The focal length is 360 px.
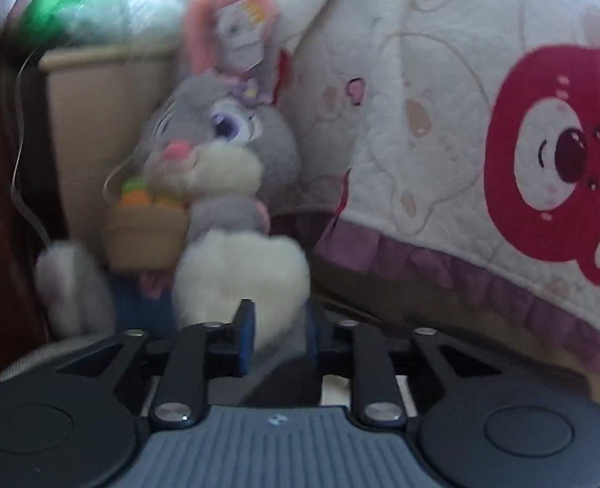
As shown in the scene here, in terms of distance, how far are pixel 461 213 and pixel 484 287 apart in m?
0.089

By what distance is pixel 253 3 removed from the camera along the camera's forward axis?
37.4 centimetres

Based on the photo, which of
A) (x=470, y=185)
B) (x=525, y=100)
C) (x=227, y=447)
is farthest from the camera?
(x=470, y=185)

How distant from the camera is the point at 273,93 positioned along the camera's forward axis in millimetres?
448

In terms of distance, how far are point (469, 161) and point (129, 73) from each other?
43.7 cm

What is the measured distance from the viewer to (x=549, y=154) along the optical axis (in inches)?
11.26

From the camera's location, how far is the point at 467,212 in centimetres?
36.7

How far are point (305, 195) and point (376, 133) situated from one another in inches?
4.20

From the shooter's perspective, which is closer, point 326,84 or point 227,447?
point 227,447

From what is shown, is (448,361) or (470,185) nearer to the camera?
(448,361)

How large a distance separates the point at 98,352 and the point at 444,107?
0.383m

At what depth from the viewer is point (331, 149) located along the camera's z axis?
0.383 metres

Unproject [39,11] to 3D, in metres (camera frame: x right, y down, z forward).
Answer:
(-0.310, -0.280, 0.279)

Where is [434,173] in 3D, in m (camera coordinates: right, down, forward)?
(0.152, -0.078, 0.380)

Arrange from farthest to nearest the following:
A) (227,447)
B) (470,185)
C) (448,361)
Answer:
(470,185)
(448,361)
(227,447)

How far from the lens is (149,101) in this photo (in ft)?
1.357

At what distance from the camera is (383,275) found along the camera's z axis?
1.315ft

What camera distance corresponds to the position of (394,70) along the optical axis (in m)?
0.369

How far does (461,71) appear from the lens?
32.3cm

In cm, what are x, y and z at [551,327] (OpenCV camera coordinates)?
(28.2, 9.5, 32.2)

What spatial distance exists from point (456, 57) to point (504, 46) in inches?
2.26

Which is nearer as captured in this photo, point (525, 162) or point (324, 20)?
point (525, 162)

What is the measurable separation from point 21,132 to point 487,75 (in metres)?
0.554
